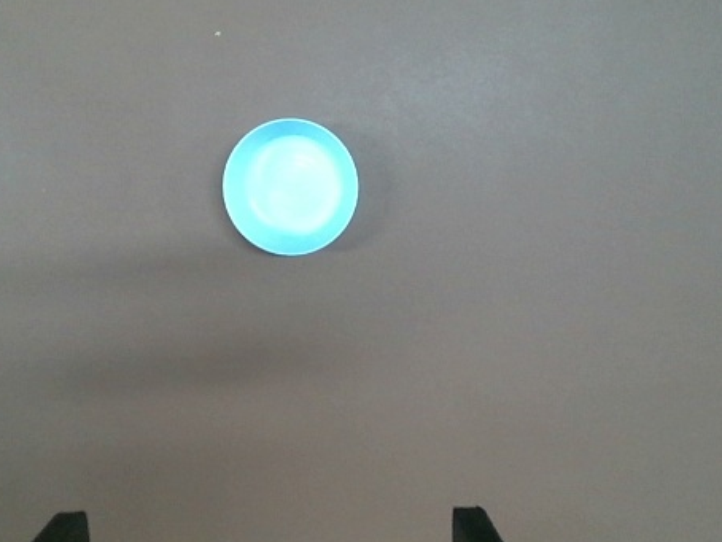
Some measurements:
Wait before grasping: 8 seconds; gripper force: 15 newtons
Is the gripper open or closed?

The gripper is open, with its two fingers well apart.

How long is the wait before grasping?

8 seconds

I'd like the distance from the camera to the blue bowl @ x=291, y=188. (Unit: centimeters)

58.3cm

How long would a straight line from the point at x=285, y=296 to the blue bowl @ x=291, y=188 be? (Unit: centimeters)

10.6cm

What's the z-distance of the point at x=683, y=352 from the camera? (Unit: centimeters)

62.5cm

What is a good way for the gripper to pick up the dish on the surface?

Grip it gently by the rim, with one finger inside and one outside, and keep it level as you lift.

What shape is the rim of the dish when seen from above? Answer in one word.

Circular

